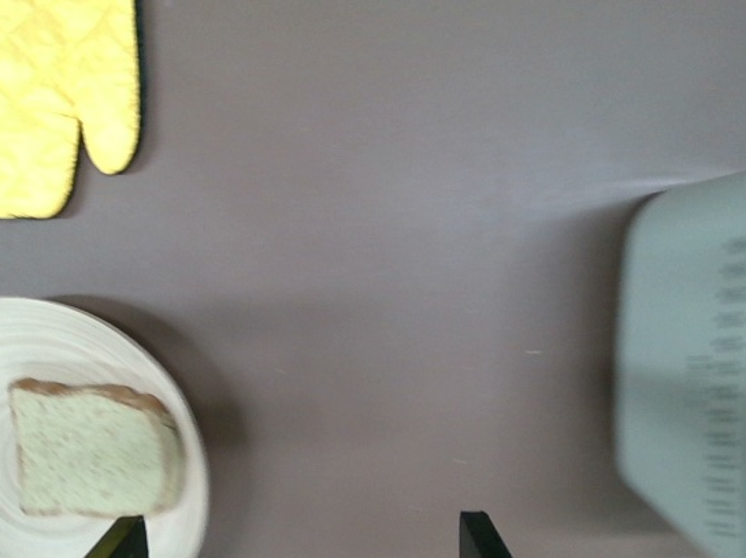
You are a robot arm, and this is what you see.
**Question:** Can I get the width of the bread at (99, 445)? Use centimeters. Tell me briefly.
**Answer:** 13.9 centimeters, roughly.

